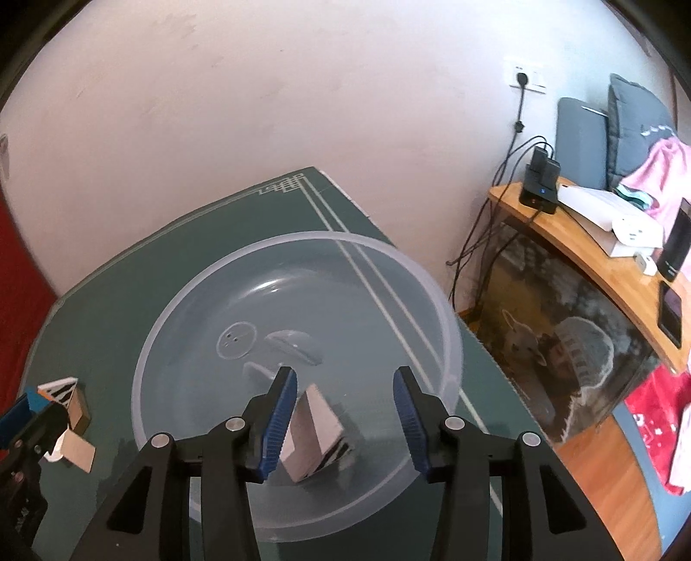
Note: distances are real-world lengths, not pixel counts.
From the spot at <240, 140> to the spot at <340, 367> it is 46 cm.
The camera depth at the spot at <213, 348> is 20 cm.
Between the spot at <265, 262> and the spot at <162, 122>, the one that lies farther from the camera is the spot at <162, 122>.
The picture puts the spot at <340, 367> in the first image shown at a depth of 17 cm.
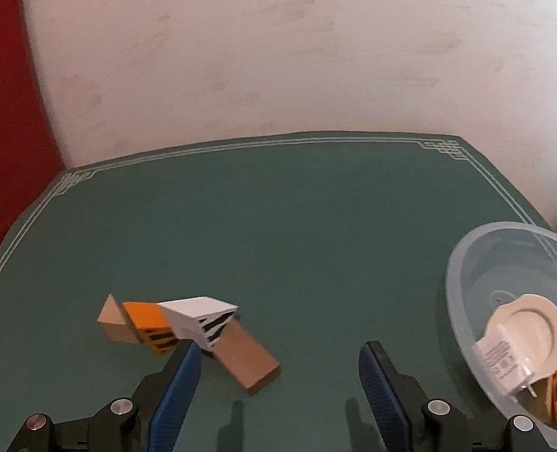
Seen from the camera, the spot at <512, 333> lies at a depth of 16 cm.
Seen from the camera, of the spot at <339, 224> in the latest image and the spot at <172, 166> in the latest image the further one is the spot at <172, 166> in the latest image.
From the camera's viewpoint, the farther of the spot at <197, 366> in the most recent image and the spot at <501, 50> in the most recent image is the spot at <501, 50> in the most recent image.
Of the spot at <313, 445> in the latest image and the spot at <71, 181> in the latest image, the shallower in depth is the spot at <313, 445> in the latest image.
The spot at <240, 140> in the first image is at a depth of 40 cm.
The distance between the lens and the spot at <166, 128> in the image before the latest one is 33 cm.
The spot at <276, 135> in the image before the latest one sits 42 cm from the camera.
